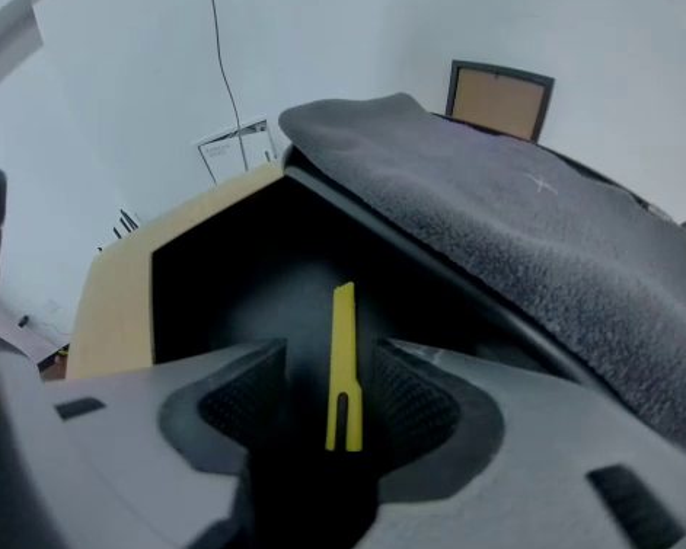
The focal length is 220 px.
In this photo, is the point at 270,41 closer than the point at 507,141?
No

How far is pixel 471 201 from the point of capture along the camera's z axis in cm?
6.7

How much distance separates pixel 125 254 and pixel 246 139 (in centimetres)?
60.8

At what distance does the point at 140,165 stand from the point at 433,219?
3.132ft

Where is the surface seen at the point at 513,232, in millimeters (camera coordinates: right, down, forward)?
(51, -11, 56)

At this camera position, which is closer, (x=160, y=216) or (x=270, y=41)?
(x=160, y=216)

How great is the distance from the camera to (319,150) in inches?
4.06

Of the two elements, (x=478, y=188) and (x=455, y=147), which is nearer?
(x=478, y=188)

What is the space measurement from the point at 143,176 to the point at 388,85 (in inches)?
34.15

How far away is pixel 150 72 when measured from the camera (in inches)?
13.86

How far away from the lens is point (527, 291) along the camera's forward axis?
0.052 metres

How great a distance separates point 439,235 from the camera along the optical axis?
0.068m

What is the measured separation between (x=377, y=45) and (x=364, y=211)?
446 millimetres

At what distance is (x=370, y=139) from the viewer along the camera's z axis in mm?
101

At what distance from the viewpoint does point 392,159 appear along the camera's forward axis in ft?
0.288

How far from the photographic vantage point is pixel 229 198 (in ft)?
0.775

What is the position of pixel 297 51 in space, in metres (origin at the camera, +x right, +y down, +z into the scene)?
(-0.124, -0.651, 0.438)
